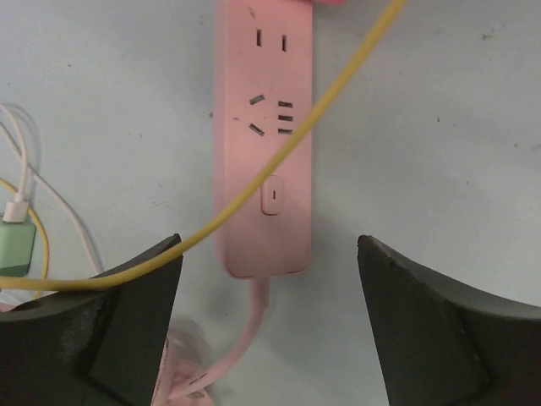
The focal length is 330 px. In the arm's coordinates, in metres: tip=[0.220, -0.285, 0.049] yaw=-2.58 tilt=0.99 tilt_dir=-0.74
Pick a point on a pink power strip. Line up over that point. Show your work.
Pink power strip: at (264, 35)
Spot straight below the gripper: (274, 243)
Error right in the picture ≈ -0.001 m
Error up in the picture ≈ 0.096 m
Picture right, in the arm's axes = (cos(yaw), sin(yaw)) = (cos(-2.58), sin(-2.58)) = (-0.846, -0.533)
Picture up, in the arm's axes = (-sin(yaw), cos(yaw)) = (0.533, -0.846)
Move = error right × picture right + error up × picture up = -0.001 × (-0.846, -0.533) + 0.096 × (0.533, -0.846) = (0.052, -0.081) m
New position = tip + move = (0.220, -0.285) + (0.052, -0.081) = (0.272, -0.366) m
Distance to move = √(0.052² + (-0.081)²) = 0.096 m
Lined up before the move (within 0.02 m)? 0.096 ≥ 0.02, so no
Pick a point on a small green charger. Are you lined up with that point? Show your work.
Small green charger: at (18, 236)
Spot straight below the gripper: (274, 243)
Error right in the picture ≈ -0.219 m
Error up in the picture ≈ 0.001 m
Picture right, in the arm's axes = (cos(yaw), sin(yaw)) = (cos(-2.58), sin(-2.58)) = (-0.846, -0.533)
Picture up, in the arm's axes = (-sin(yaw), cos(yaw)) = (0.533, -0.846)
Move = error right × picture right + error up × picture up = -0.219 × (-0.846, -0.533) + 0.001 × (0.533, -0.846) = (0.186, 0.116) m
New position = tip + move = (0.220, -0.285) + (0.186, 0.116) = (0.406, -0.169) m
Distance to move = √(0.186² + 0.116²) = 0.219 m
Lined up (within 0.02 m)? 0.219 ≥ 0.02, so no
